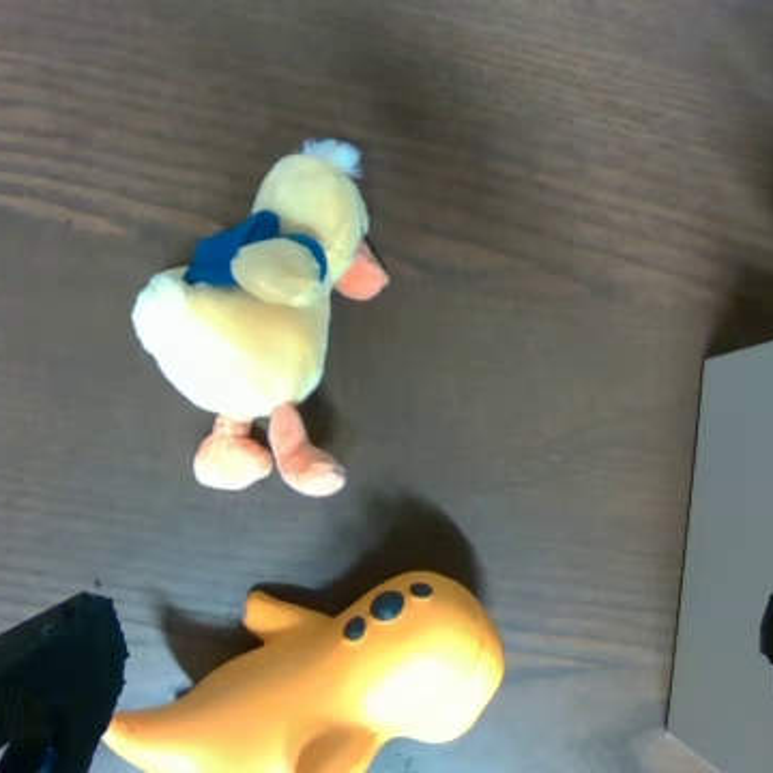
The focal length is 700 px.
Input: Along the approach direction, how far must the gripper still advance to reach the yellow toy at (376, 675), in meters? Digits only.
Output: 0.11
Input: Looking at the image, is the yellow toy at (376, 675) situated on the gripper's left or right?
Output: left
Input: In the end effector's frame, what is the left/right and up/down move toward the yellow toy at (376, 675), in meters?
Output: 0.02 left, 0.14 down
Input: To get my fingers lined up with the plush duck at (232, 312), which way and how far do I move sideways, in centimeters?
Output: 8 left
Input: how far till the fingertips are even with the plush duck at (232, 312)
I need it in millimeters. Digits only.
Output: 178
